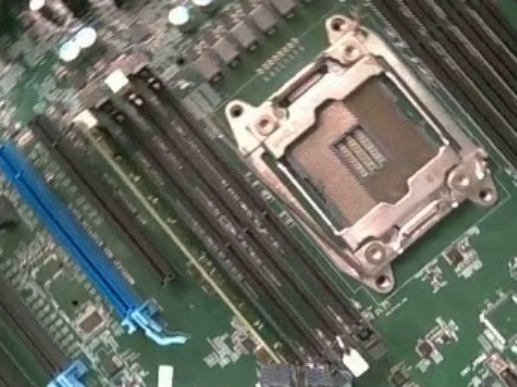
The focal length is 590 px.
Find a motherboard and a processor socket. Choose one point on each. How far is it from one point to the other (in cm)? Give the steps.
Motherboard: pixel (218, 166), depth ~ 24.7 cm
Processor socket: pixel (357, 148), depth ~ 24.8 cm
Offset in the image plane ~ 5.9 cm
Depth offset = 24.8 - 24.7 = 0.1 cm
Distance = sqrt(offset in the image plane**2 + depth offset**2) = sqrt(5.9**2 + 0.1**2) = 5.9 cm
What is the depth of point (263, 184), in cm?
25.0
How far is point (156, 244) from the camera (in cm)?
25.4
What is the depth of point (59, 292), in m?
0.256
